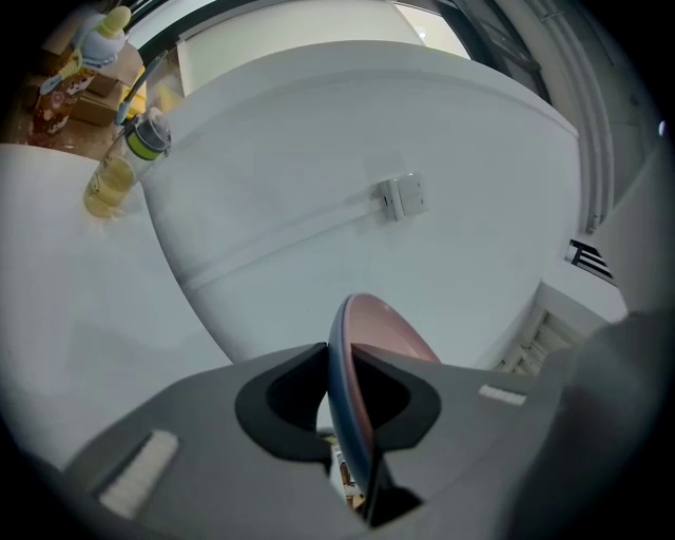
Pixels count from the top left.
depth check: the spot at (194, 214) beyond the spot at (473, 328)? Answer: No
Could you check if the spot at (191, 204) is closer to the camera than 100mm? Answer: No
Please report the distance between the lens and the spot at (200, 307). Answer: 321mm
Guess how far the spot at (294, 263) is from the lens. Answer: 333mm
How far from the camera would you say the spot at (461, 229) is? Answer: 376mm
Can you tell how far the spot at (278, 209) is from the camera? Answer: 288mm
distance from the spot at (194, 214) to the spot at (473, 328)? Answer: 1033mm
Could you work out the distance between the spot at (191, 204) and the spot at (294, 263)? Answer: 251mm
